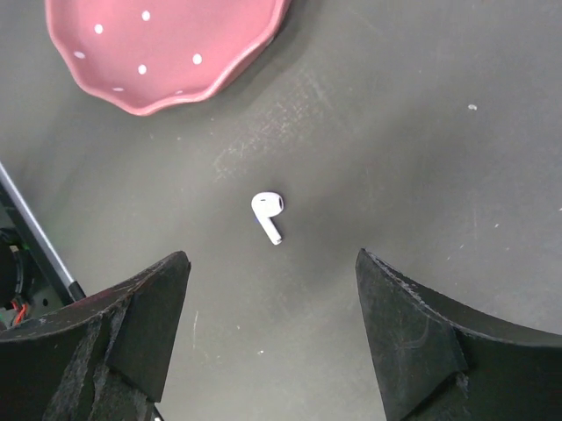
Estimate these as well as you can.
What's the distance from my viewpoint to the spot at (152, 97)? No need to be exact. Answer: 223 millimeters
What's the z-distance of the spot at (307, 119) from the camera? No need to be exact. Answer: 201 millimeters
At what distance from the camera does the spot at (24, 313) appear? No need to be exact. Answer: 285 millimeters
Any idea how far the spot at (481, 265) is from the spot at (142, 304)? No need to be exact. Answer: 160 millimeters
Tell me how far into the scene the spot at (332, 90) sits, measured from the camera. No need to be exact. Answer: 196 millimeters
